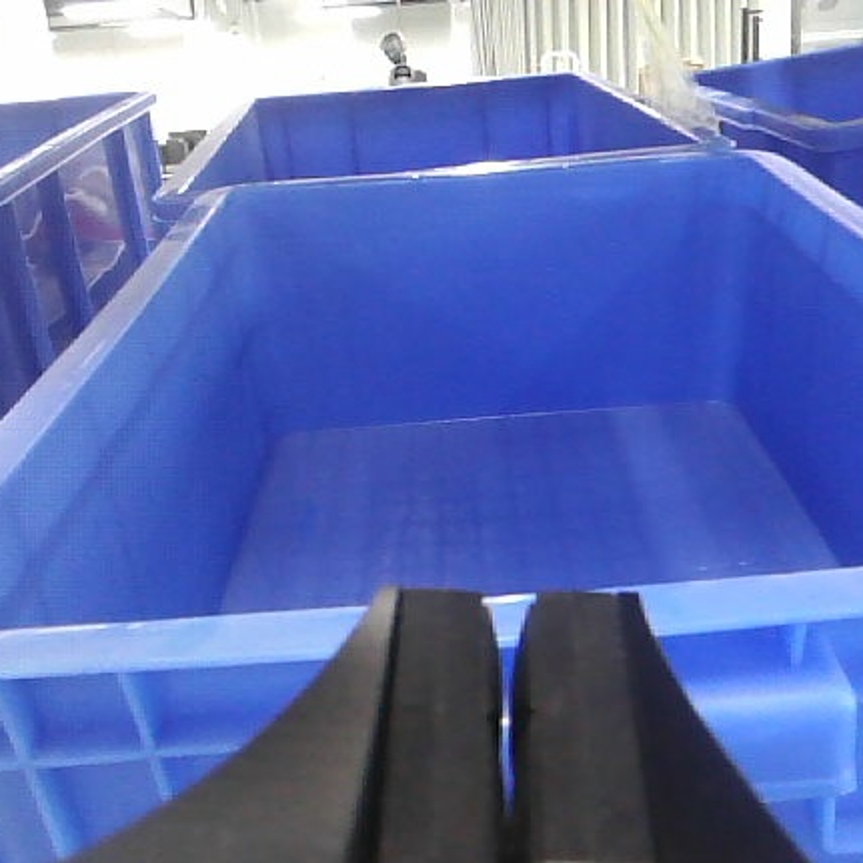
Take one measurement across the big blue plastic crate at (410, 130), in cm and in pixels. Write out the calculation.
Physical span ≈ 34.3 cm
Edges: (181, 165), (631, 98)
Span in pixels = sqrt((631 - 181)^2 + (165 - 98)^2) = 455 px
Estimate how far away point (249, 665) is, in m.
0.206
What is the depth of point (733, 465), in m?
0.562
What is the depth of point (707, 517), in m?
0.517
